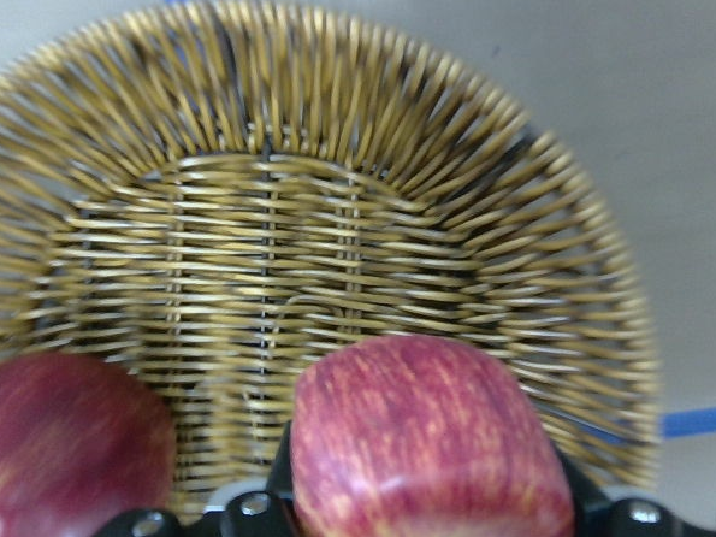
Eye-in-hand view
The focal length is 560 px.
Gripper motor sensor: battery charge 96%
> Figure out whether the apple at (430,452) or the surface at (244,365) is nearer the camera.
apple at (430,452)
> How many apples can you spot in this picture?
There are two apples in view.
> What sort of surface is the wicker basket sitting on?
The basket is on a plain, pale grey surface.
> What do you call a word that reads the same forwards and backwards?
A palindrome
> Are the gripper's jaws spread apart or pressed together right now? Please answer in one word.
Apart
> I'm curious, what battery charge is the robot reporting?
The robot is reporting a battery charge of 96%.
